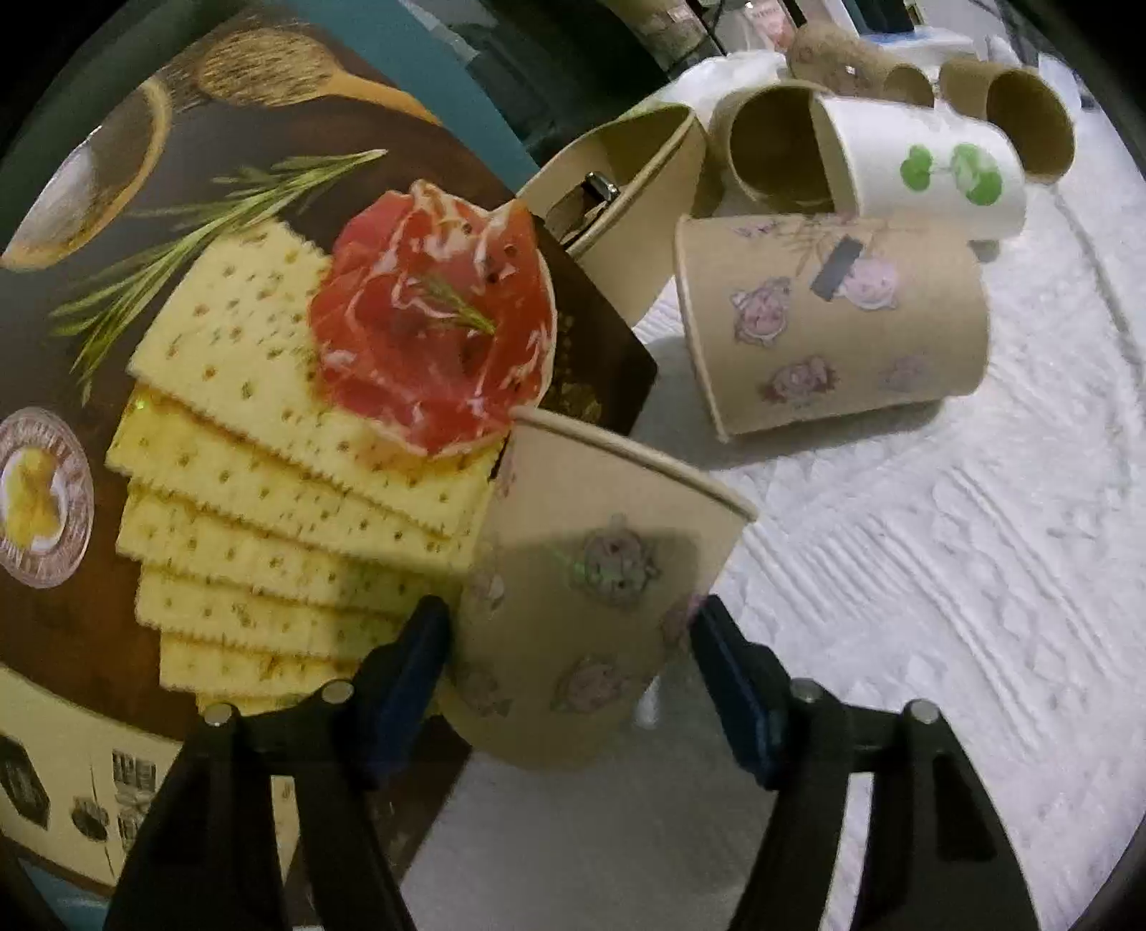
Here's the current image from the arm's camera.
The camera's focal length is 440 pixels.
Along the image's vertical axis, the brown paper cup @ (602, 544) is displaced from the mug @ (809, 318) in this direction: down.
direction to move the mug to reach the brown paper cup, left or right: left
